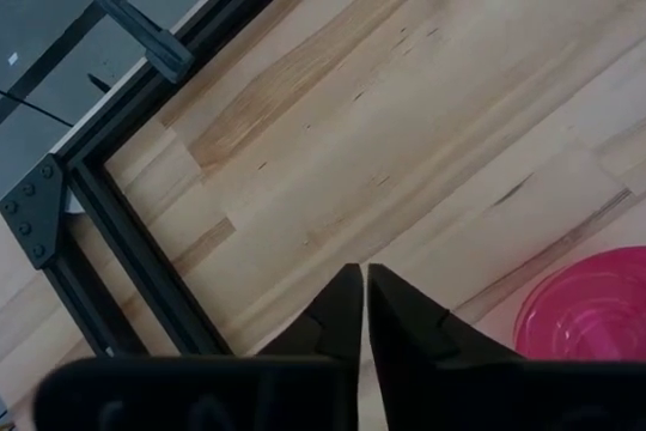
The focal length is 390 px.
[request] Give a pixel on a pink bowl, and its distance along the optical axis in mm.
[reply] (620,304), 219 mm
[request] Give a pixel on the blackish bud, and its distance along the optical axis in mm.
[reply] blackish bud not found
